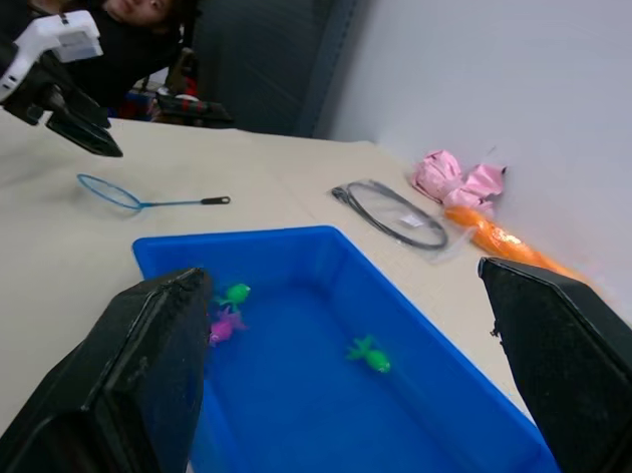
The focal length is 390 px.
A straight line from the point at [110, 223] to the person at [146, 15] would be seventy-four centimetres long.
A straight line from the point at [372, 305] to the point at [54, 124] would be thirty-four centimetres long.
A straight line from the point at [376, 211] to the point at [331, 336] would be thirty-four centimetres long.
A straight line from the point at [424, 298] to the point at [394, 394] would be eighteen centimetres long.
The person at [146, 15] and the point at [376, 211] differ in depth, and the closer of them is the point at [376, 211].
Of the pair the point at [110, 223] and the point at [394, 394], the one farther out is the point at [110, 223].
